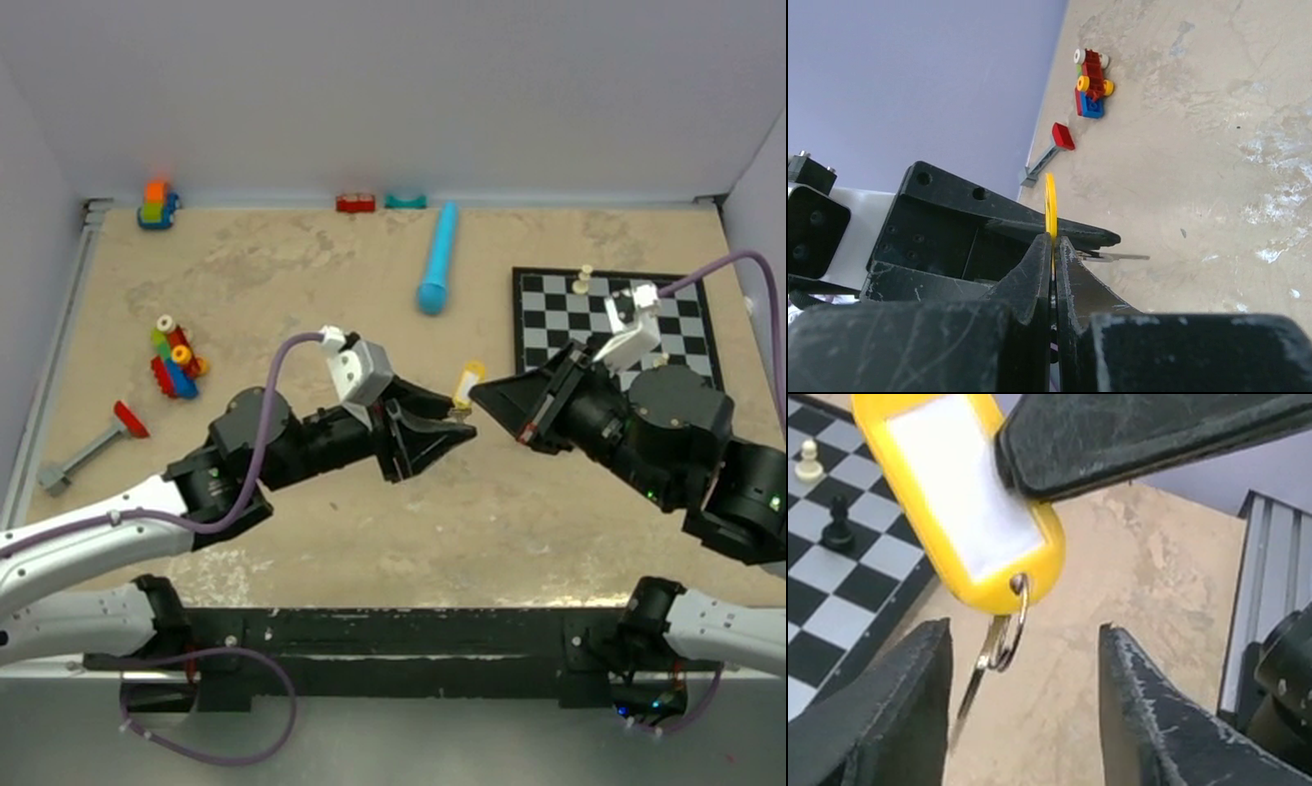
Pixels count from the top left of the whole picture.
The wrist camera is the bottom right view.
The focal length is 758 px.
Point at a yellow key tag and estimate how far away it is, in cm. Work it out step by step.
Location: (959, 498)
Endpoints: (900, 503), (993, 454)
Apparent size = √((993 - 900)² + (503 - 454)²) = 105 px
True size ≈ 1.7 cm
Depth = focal length × true size / apparent size = 758 × 1.7 / 105 = 12.3 cm
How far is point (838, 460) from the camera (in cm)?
62.8
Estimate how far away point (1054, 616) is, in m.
0.580
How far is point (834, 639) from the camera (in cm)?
49.3
